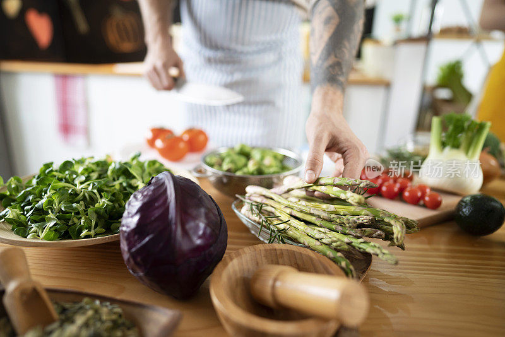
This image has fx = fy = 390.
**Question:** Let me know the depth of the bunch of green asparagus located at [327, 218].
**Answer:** 19.7 inches

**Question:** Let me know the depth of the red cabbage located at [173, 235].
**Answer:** 15.6 inches

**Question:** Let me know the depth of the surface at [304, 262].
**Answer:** 17.0 inches

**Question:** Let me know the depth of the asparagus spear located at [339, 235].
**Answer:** 18.4 inches

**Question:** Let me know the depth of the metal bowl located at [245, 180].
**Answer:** 26.9 inches

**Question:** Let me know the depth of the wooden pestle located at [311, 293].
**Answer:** 13.7 inches

